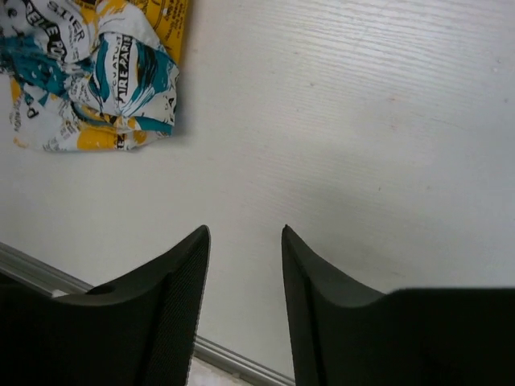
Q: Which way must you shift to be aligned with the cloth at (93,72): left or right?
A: left
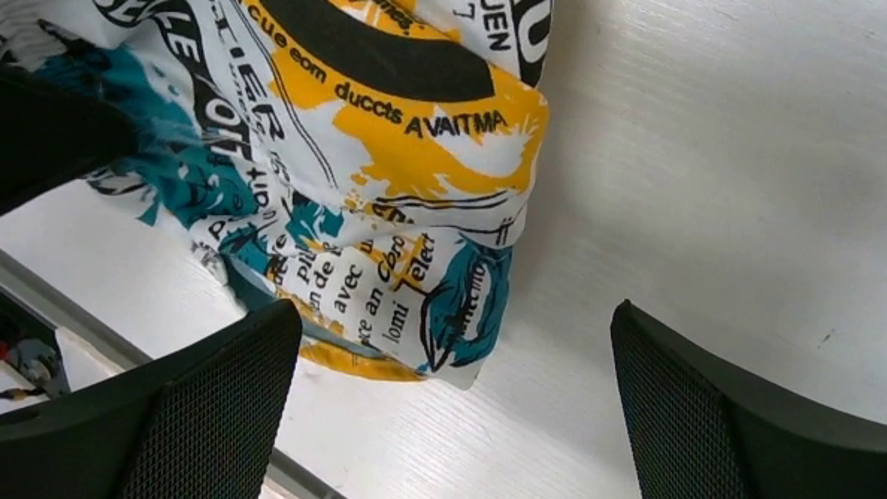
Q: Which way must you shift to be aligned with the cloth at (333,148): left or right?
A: left
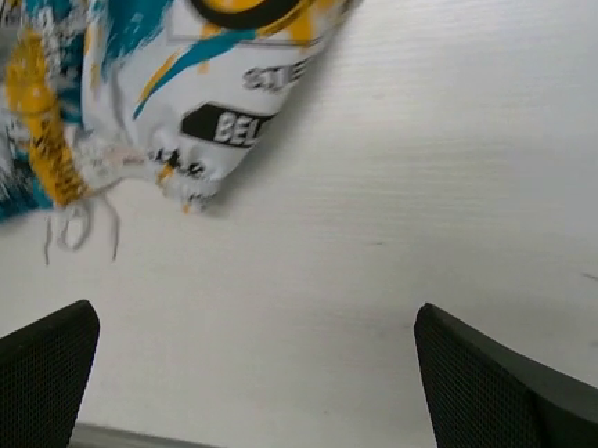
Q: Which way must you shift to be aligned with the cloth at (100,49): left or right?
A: left
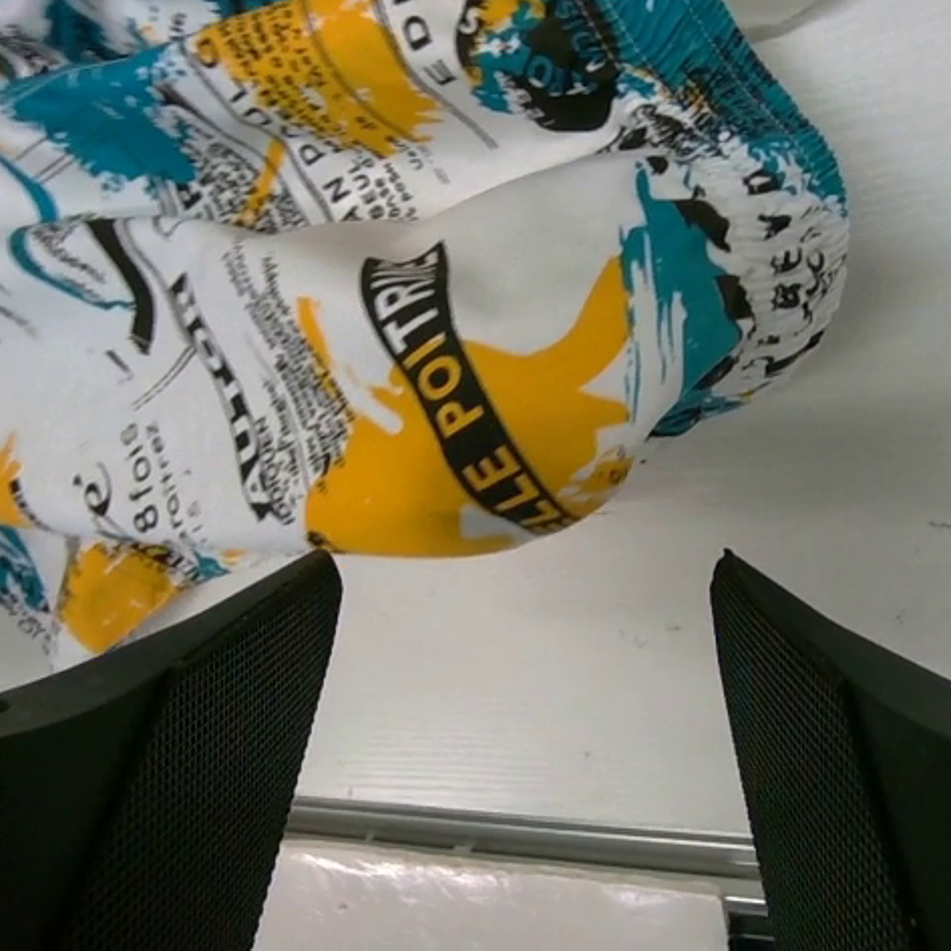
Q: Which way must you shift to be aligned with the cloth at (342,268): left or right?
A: left
